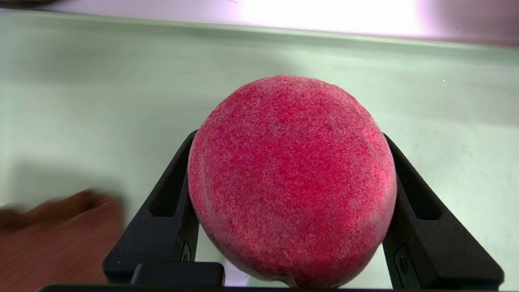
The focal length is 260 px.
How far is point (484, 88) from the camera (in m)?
0.153
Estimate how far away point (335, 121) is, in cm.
7.8
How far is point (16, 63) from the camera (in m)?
0.166
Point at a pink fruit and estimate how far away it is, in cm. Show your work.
Location: (292, 177)
Endpoints: (189, 155), (394, 204)
Size in the image = √((394 − 189)² + (204 − 155)²) = 211 px
Real size ≈ 6.3 cm
Distance from the camera = focal length × real size / size in the image = 260 × 6.3 / 211 = 7.8 cm
